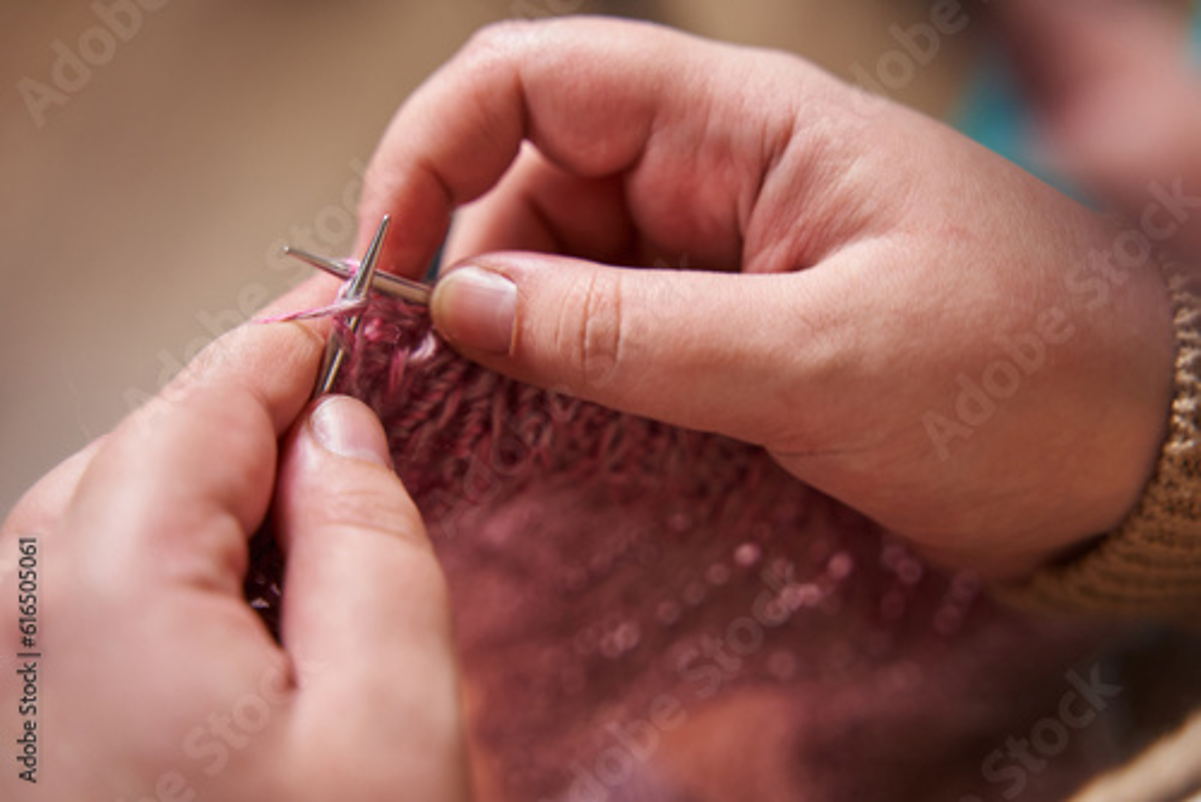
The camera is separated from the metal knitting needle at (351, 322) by 8 inches.
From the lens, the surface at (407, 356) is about 8 inches away.
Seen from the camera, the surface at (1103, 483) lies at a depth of 9 inches.
